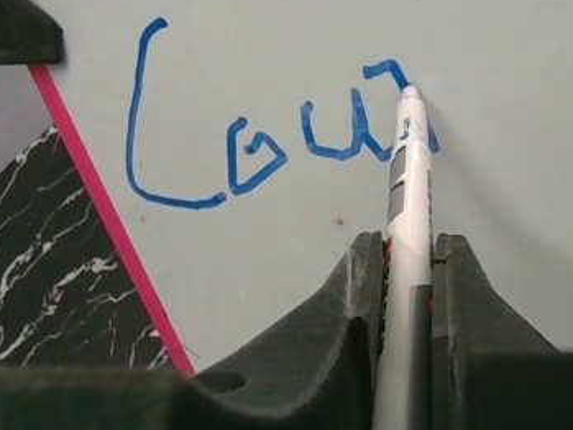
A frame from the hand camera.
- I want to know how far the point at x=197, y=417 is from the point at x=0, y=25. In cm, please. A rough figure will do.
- 22 cm
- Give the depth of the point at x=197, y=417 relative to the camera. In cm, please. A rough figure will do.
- 4 cm
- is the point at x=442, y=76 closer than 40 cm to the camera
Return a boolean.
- True
